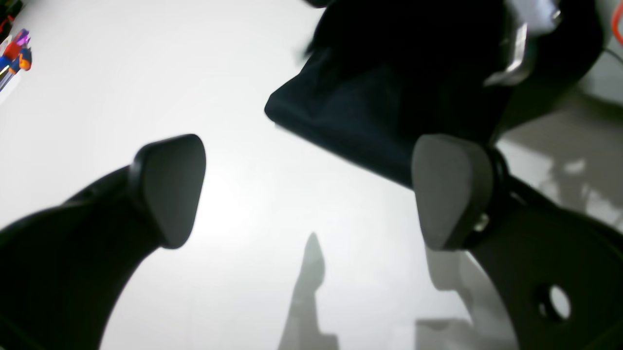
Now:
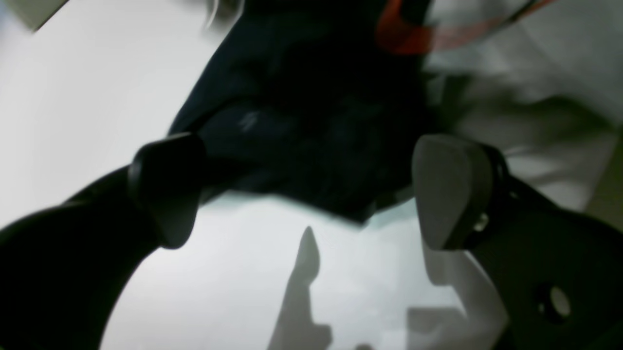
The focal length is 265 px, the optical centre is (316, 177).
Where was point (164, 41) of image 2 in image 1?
[238, 12]
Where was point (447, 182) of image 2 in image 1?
on the gripper
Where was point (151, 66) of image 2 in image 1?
[225, 36]
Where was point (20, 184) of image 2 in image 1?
[102, 142]
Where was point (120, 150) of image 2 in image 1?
[194, 116]
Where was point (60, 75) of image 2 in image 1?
[138, 43]
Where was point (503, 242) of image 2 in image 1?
on the gripper
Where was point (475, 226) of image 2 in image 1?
on the gripper
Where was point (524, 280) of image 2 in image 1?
on the gripper
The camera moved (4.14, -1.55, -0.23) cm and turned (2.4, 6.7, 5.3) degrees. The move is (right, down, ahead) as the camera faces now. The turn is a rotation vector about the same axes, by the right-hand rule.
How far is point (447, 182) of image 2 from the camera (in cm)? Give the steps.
Same point in image 1: it moves with the camera, so can't triangulate
Estimated depth ≈ 7.1 cm
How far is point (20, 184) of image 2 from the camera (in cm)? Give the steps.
Same point in image 1: (102, 142)
Lens distortion: too large to triangulate
Estimated depth ≈ 36.3 cm
